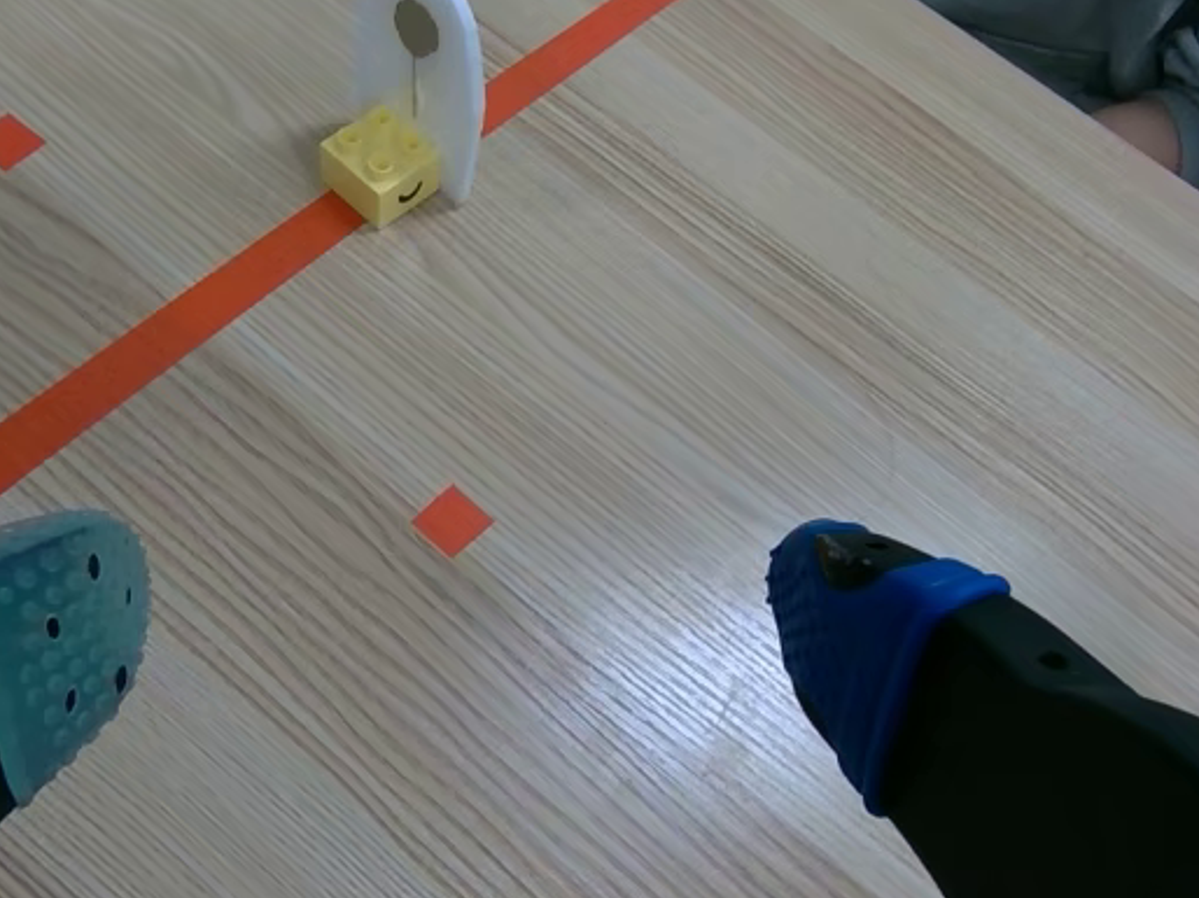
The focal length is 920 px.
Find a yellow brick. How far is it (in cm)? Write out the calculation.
Pixel: (381, 162)
Opposite edges: (343, 129), (419, 205)
Span in the image = √((419 - 343)² + (205 - 129)²) = 107 px
Physical span ≈ 3.8 cm
Distance from the camera = focal length × physical span / span in the image = 920 × 3.8 / 107 = 32.7 cm
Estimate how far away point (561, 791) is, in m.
0.276
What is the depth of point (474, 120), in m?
0.323
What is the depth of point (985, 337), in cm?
38.5
